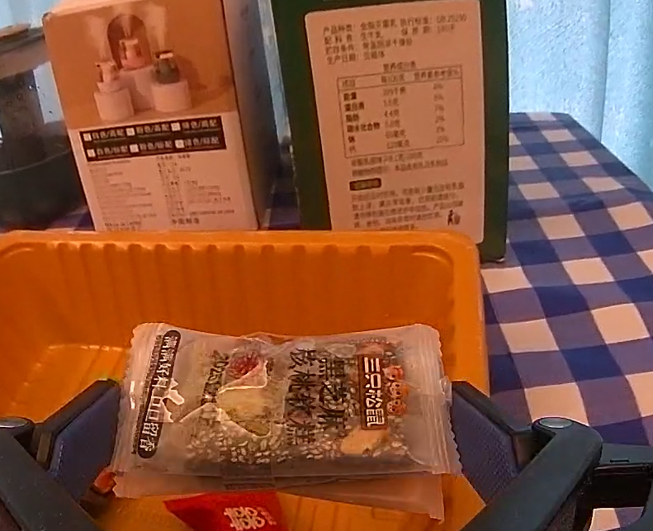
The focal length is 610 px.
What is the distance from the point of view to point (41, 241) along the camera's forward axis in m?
0.322

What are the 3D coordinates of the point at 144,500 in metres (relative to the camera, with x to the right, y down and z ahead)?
(-0.080, 0.106, 0.254)

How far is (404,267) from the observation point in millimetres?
290

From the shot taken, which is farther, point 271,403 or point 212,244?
point 212,244

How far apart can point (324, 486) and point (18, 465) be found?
0.214 ft

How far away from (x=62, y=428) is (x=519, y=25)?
0.588 m

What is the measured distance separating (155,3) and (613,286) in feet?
1.111

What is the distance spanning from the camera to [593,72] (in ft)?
1.888

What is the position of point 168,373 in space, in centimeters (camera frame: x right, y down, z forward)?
(-3.5, 2.4, 13.3)

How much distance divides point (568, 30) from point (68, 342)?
20.83 inches

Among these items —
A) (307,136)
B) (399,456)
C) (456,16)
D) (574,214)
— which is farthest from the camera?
(574,214)

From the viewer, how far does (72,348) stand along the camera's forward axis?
1.121 ft

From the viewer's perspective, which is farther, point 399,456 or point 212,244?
point 212,244

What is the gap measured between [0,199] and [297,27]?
0.320 metres

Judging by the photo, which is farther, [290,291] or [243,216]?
[243,216]

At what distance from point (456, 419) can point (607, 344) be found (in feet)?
0.732

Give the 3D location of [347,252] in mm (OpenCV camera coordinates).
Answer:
(10, -6, 292)

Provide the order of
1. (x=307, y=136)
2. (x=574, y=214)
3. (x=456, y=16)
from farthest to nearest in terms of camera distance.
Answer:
(x=574, y=214)
(x=307, y=136)
(x=456, y=16)

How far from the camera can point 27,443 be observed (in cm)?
8.9

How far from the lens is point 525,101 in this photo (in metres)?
0.609

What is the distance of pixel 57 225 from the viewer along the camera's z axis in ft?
1.605

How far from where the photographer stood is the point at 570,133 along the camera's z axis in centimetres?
54.7

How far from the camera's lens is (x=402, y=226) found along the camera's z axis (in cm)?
36.3
